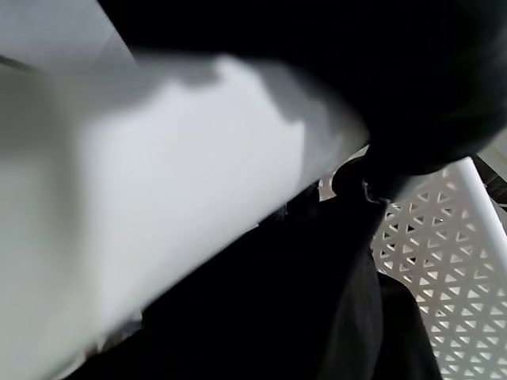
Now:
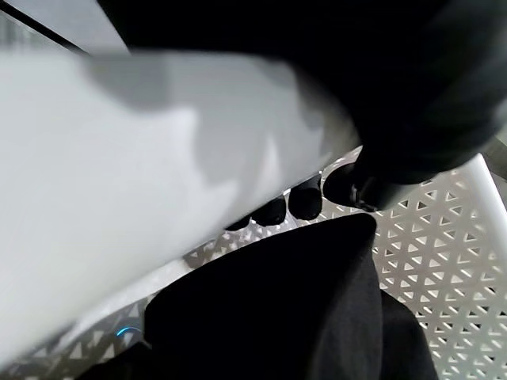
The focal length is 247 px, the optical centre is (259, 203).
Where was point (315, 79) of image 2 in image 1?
on the gripper
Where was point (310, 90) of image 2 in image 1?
on the gripper
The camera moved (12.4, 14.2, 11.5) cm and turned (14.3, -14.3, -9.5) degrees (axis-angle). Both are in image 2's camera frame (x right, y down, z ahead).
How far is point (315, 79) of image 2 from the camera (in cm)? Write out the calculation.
In image 1: it moves with the camera, so can't triangulate
Depth ≈ 7.0 cm
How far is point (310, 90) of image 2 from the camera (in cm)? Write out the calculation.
In image 1: it moves with the camera, so can't triangulate
Depth ≈ 6.9 cm
